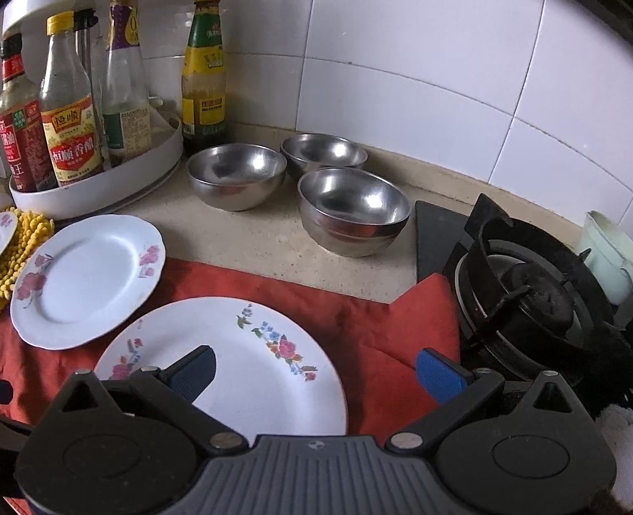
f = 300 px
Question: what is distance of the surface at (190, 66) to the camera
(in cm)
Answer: The surface at (190, 66) sits about 35 cm away.

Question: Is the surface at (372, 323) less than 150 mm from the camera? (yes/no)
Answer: No

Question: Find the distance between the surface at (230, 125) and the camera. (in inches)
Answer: Roughly 18 in from the viewpoint.

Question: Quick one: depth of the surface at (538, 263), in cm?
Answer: Close to 32 cm.

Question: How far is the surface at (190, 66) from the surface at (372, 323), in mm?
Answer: Somewhere around 410 mm.

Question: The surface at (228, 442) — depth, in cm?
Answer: The surface at (228, 442) sits about 5 cm away.

